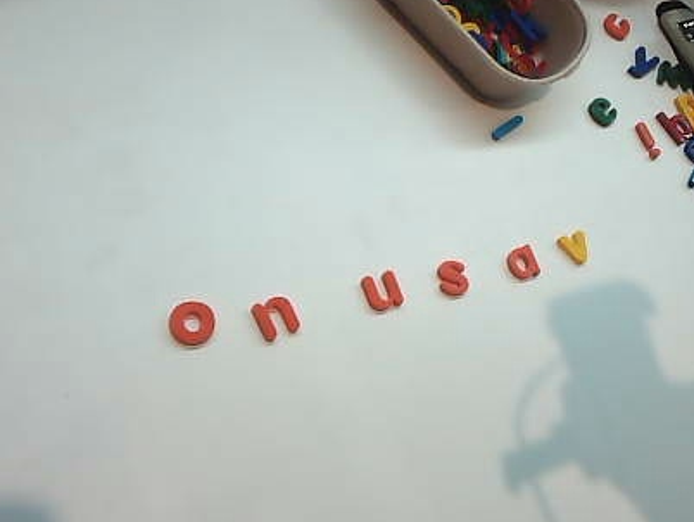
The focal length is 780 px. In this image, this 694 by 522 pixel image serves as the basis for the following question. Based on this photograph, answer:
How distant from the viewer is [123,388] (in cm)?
43.5

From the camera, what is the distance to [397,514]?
0.444 meters

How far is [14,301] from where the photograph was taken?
1.438 feet

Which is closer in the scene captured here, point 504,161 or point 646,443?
point 646,443

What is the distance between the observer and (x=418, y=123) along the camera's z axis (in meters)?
0.563

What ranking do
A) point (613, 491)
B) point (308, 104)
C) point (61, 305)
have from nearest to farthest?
1. point (61, 305)
2. point (613, 491)
3. point (308, 104)

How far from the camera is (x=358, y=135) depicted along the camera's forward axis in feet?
1.780

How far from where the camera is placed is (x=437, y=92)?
0.579m

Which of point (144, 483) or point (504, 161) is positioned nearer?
point (144, 483)

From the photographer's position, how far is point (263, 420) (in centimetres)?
44.6

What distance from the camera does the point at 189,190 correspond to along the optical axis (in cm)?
49.2

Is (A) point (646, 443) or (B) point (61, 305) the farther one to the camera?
(A) point (646, 443)

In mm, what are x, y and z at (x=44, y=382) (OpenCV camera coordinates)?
(-154, 63, 426)

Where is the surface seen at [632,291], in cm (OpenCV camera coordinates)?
(20.9, 2.2, 55.6)

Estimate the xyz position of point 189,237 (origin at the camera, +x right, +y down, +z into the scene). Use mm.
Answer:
(-92, -14, 479)

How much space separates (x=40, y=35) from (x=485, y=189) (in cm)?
30.0

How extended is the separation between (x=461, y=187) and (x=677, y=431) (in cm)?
22.6

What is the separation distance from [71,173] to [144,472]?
0.580 feet

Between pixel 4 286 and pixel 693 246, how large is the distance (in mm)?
475

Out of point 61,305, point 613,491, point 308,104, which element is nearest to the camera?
point 61,305

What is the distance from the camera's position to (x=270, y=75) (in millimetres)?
543

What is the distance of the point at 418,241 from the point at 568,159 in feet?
0.507

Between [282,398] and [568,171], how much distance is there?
0.284m
